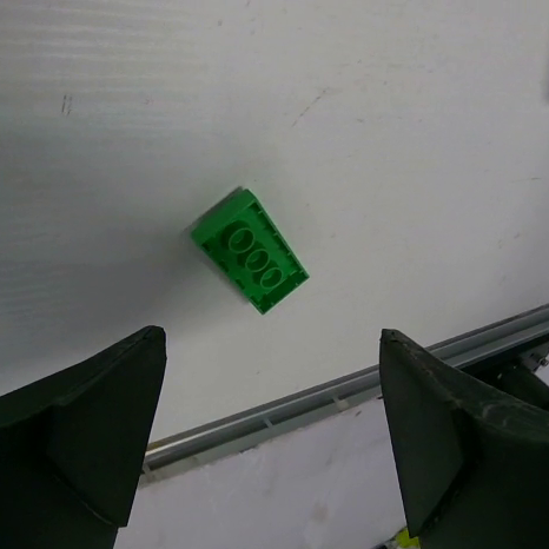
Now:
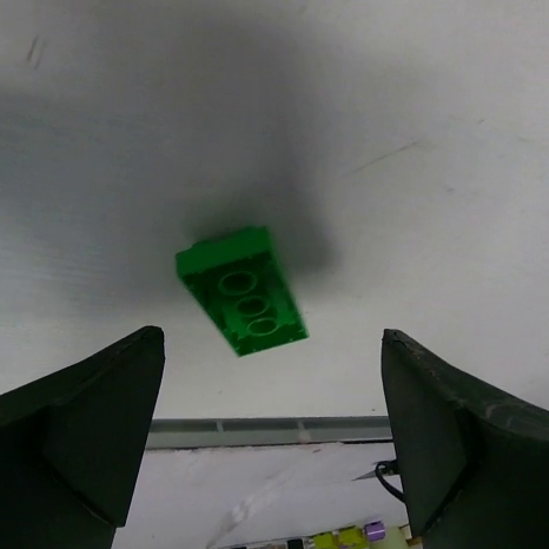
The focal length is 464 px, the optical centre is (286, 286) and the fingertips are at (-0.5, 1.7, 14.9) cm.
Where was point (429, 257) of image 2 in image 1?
[372, 181]
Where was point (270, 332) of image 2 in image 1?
[279, 283]
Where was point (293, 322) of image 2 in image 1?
[293, 266]
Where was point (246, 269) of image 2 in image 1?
[244, 224]
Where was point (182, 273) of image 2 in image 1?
[200, 242]
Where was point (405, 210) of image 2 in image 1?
[339, 145]
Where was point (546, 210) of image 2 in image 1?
[435, 115]
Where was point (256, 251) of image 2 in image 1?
[247, 205]
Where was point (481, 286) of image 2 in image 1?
[420, 196]
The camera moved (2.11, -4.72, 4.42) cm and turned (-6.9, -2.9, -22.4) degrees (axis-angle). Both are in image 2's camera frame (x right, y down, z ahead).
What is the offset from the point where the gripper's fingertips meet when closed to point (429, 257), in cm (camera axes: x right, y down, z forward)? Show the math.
Match in image 1: (372, 181)
Lens distortion: small
With the camera's turn undone = (372, 181) rotated by (6.9, 2.9, 22.4) degrees = (445, 168)
Shift in y = 168 − 257 = -89 px
Pixels from centre = 168 − 286 = -118 px
Depth = (focal length × move down − pixels from centre × move ahead) / shift = (464 × (-4.72) − (-118) × 4.42) / (-89) = (-2190.08 − (-521.56)) / (-89) = -1668.52 / (-89) = 18.7 cm
Right of the camera = (x − centre x) × depth / focal length = (429 − 286) × 18.7 / 464 = 5.8 cm
Down from the camera = (y − centre y) × depth / focal length = (257 − 286) × 18.7 / 464 = -1.2 cm
Offset = (right, down, depth) − fingertips = (5.8, -1.2, 18.7) − (-0.5, 1.7, 14.9) = (6.3, -2.9, 3.8) cm
Between the fingers? no
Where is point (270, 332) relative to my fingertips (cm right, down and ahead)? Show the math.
Match in image 1: (279, 283)
Lens distortion: small
With the camera's turn undone = (279, 283) rotated by (6.9, 2.9, 22.4) degrees = (315, 230)
Shift in y = 230 − 332 = -102 px
Pixels from centre = 230 − 286 = -56 px
Depth = (focal length × move down − pixels from centre × move ahead) / shift = (464 × (-4.72) − (-56) × 4.42) / (-102) = (-2190.08 − (-247.52)) / (-102) = -1942.56 / (-102) = 19.0 cm
Right of the camera = (x − centre x) × depth / focal length = (270 − 286) × 19.0 / 464 = -0.7 cm
Down from the camera = (y − centre y) × depth / focal length = (332 − 286) × 19.0 / 464 = 1.9 cm
Offset = (right, down, depth) − fingertips = (-0.7, 1.9, 19.0) − (-0.5, 1.7, 14.9) = (-0.2, 0.2, 4.1) cm
Between the fingers? no
